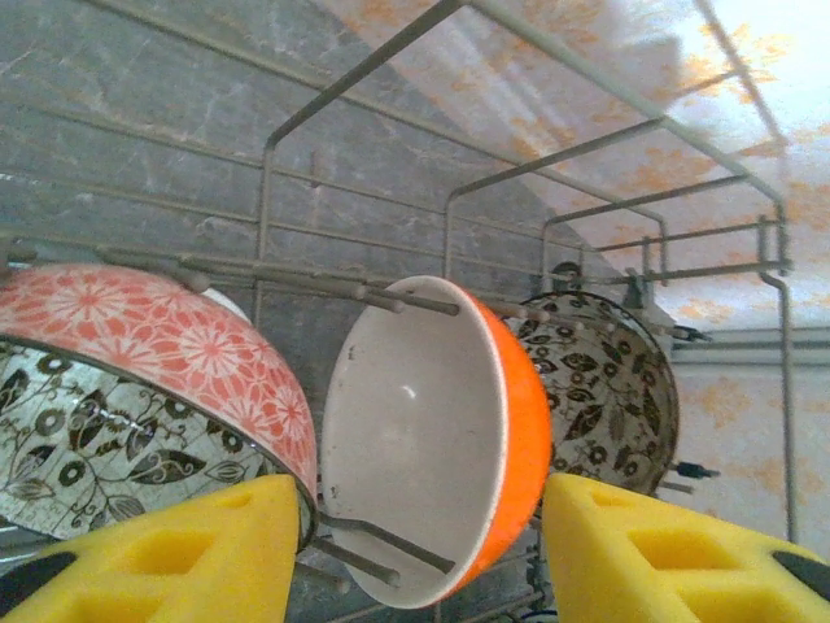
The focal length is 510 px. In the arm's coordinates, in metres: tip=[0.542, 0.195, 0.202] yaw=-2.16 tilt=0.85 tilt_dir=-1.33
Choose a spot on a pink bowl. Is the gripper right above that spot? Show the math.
Pink bowl: pixel (134, 321)
Where the gripper would land: (304, 461)
Error right in the image ≈ -0.043 m
Error up in the image ≈ 0.034 m
Image right, in the arm's axes = (cos(yaw), sin(yaw)) = (cos(-2.16), sin(-2.16)) = (-0.556, -0.831)
Image up, in the arm's axes = (-sin(yaw), cos(yaw)) = (0.831, -0.556)
Move = error right × image right + error up × image up = -0.043 × (-0.556, -0.831) + 0.034 × (0.831, -0.556) = (0.052, 0.017) m
Target = tip + move = (0.542, 0.195) + (0.052, 0.017) = (0.594, 0.212) m
Length of the move = √(0.052² + 0.017²) = 0.055 m
Lined up (within 0.02 m)? 0.055 ≥ 0.02, so no
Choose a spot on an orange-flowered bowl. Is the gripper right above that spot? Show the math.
Orange-flowered bowl: pixel (436, 425)
Where the gripper would land: (304, 461)
Error right in the image ≈ 0.081 m
Error up in the image ≈ 0.001 m
Image right, in the arm's axes = (cos(yaw), sin(yaw)) = (cos(-2.16), sin(-2.16)) = (-0.556, -0.831)
Image up, in the arm's axes = (-sin(yaw), cos(yaw)) = (0.831, -0.556)
Move = error right × image right + error up × image up = 0.081 × (-0.556, -0.831) + 0.001 × (0.831, -0.556) = (-0.044, -0.068) m
Target = tip + move = (0.542, 0.195) + (-0.044, -0.068) = (0.498, 0.127) m
Length of the move = √((-0.044)² + (-0.068)²) = 0.081 m
Lined up (within 0.02 m)? 0.081 ≥ 0.02, so no
